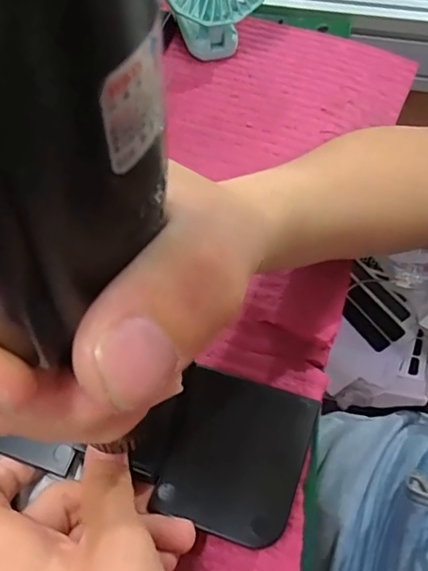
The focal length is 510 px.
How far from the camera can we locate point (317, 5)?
0.492 meters

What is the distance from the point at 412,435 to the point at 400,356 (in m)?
0.541

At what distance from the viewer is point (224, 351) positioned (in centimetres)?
29.6

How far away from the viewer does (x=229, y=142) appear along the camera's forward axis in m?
0.378

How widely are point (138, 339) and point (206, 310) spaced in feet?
0.041

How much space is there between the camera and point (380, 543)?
43.9 cm

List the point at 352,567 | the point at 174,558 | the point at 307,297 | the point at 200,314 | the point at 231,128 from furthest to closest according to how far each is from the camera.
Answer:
the point at 352,567 > the point at 231,128 > the point at 307,297 > the point at 174,558 > the point at 200,314

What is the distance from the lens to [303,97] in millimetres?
405

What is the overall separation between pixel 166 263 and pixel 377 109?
0.383 metres

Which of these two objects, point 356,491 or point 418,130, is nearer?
point 418,130

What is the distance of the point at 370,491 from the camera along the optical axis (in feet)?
1.508

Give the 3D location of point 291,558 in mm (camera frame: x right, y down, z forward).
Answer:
(34, 120, 246)

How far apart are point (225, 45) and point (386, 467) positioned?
15.45 inches

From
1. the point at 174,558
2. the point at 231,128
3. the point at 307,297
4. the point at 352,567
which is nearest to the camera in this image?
the point at 174,558

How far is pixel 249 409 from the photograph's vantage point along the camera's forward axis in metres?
0.265

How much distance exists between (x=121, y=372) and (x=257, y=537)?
185mm

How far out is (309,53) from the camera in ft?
1.432

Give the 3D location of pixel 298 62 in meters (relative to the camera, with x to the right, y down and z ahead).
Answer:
(0.074, -0.195, 0.432)

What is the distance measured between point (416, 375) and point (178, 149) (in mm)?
773

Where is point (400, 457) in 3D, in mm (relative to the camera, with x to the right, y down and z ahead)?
(162, 147, 473)

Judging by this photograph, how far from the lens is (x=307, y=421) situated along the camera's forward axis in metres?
0.263

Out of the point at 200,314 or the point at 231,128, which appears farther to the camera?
the point at 231,128
